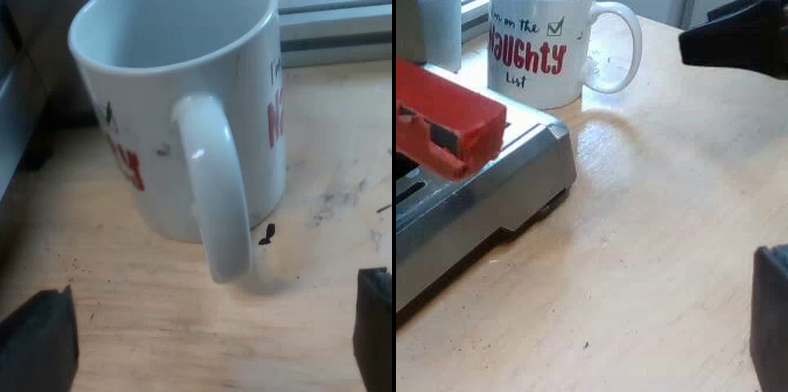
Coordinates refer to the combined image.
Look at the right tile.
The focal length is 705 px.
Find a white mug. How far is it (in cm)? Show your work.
Pixel: (542, 32)
Endpoints: (489, 34), (641, 34)
Size in the image = 641 - 489 = 152 px
Actual size ~ 11.6 cm
Depth = focal length * actual size / size in the image = 705 * 11.6 / 152 = 53.8 cm
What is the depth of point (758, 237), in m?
0.45
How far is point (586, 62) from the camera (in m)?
0.57
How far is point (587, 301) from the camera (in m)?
0.39
